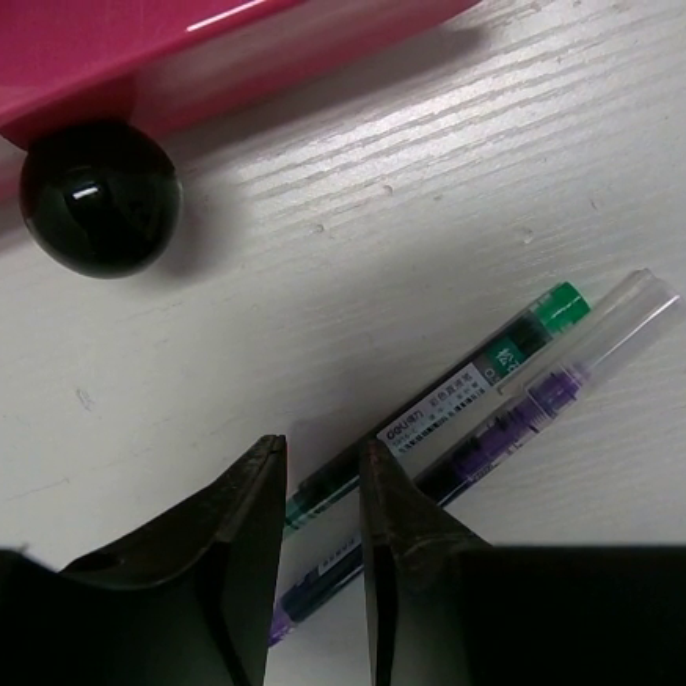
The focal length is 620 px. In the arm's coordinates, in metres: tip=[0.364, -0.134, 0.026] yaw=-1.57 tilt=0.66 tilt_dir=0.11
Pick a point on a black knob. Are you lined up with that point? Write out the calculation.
Black knob: at (98, 184)
Going straight down, the gripper lands at: (327, 433)
Error right in the picture ≈ -0.038 m
Error up in the picture ≈ 0.060 m
Picture right, in the arm's axes = (cos(yaw), sin(yaw)) = (cos(-1.57), sin(-1.57)) = (0.001, -1.000)
Picture up, in the arm's axes = (-sin(yaw), cos(yaw)) = (1.000, 0.001)
Move = error right × picture right + error up × picture up = -0.038 × (0.001, -1.000) + 0.060 × (1.000, 0.001) = (0.060, 0.038) m
Goal = tip + move = (0.364, -0.134) + (0.060, 0.038) = (0.424, -0.096) m
Length of the move = √(0.060² + 0.038²) = 0.071 m
Lined up (within 0.02 m)? 0.071 ≥ 0.02, so no
